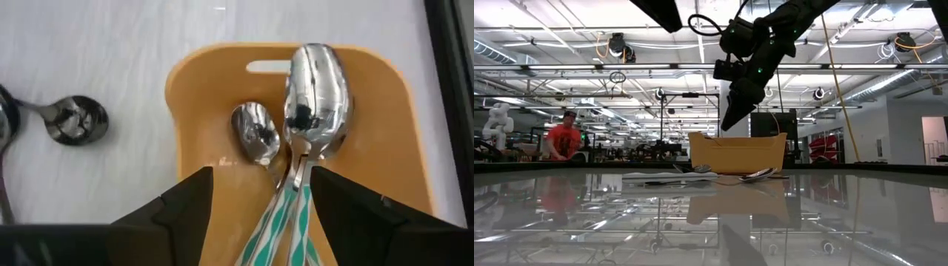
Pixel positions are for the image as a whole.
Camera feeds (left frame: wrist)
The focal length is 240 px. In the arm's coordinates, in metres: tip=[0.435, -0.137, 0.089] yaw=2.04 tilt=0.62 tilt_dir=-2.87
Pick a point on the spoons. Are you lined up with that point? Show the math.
Spoons: at (315, 100)
Going straight down, the gripper lands at: (236, 183)
Gap right in the image ≈ 0.033 m
Gap up in the image ≈ 0.043 m
Image right, in the arm's axes = (cos(yaw), sin(yaw)) = (cos(2.04), sin(2.04)) = (-0.452, 0.892)
Image up, in the arm's axes = (-sin(yaw), cos(yaw)) = (-0.892, -0.452)
Move = gap right × image right + gap up × image up = 0.033 × (-0.452, 0.892) + 0.043 × (-0.892, -0.452) = (-0.053, 0.010) m
New position = tip + move = (0.435, -0.137) + (-0.053, 0.010) = (0.382, -0.127) m
Distance to move = √((-0.053)² + 0.010²) = 0.054 m
Lined up (within 0.02 m)? 0.054 ≥ 0.02, so no
